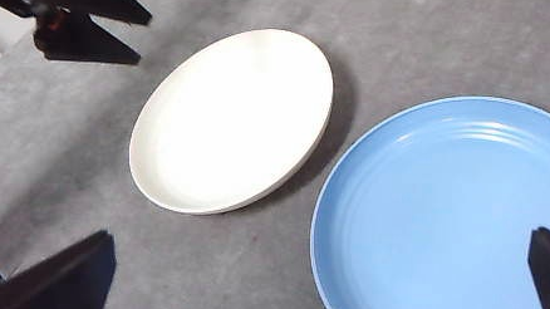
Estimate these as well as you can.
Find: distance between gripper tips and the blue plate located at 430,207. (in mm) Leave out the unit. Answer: 284
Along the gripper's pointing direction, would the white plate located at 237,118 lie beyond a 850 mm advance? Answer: No.
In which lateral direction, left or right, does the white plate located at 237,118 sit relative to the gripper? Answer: left
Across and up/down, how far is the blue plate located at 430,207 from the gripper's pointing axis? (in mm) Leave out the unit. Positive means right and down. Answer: [75, 133]
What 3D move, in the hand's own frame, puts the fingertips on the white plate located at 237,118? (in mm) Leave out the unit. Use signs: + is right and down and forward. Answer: [-77, 124, 382]
